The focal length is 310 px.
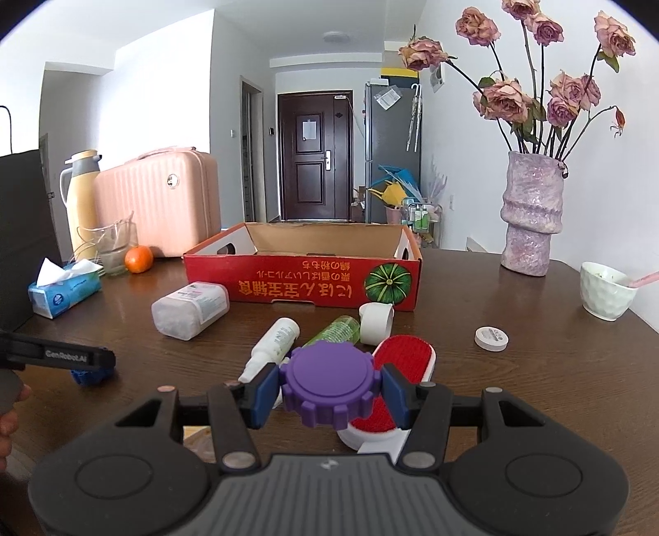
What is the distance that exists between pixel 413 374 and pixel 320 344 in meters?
0.11

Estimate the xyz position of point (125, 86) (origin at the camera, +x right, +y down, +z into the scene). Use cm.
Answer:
(-221.3, -227.9, 214.2)

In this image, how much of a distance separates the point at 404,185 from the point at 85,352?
104.03 inches

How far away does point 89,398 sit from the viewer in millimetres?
221

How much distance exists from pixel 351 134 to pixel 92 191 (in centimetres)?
432.5

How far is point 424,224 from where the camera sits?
6.160 feet

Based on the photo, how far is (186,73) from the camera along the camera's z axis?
2106 mm

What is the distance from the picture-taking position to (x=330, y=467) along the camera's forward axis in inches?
2.12

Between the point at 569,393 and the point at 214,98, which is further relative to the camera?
the point at 214,98

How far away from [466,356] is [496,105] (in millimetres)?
359

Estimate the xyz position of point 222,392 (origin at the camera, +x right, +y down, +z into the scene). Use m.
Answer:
(-0.035, 0.030, 0.091)

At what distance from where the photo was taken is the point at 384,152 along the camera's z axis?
2.77m

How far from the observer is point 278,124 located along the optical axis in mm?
4206

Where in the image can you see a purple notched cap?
(328, 384)

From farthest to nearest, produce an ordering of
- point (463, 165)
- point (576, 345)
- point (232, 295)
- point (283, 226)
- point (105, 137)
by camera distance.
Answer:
point (105, 137)
point (463, 165)
point (283, 226)
point (232, 295)
point (576, 345)

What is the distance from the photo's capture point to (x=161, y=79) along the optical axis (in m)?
2.12

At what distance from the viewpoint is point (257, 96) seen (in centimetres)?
347.2
